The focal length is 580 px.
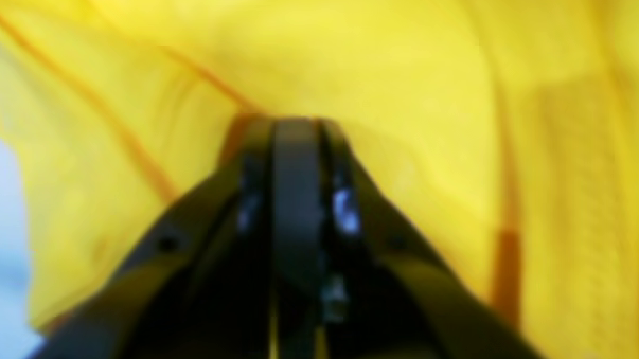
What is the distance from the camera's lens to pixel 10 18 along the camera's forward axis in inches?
6.01

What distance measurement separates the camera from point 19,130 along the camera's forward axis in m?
0.175

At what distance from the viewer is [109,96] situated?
15.0 cm

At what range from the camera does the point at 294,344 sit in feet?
0.328

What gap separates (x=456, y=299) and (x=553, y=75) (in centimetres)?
6.2

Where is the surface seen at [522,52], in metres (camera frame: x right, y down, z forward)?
(0.041, -0.026, 0.118)

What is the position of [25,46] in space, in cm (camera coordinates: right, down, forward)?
(-8.0, -3.7, 15.2)

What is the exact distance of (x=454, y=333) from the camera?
0.070 meters

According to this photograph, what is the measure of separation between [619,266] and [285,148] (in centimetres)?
7.1

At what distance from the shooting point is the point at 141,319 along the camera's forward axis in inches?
2.77

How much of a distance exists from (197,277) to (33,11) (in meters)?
0.111

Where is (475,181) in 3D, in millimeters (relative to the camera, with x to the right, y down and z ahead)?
(33, 0, 126)

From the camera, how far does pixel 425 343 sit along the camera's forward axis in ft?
0.232

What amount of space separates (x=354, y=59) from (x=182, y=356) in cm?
7.8

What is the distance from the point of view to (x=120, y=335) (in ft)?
0.221

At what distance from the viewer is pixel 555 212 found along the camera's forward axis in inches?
4.73
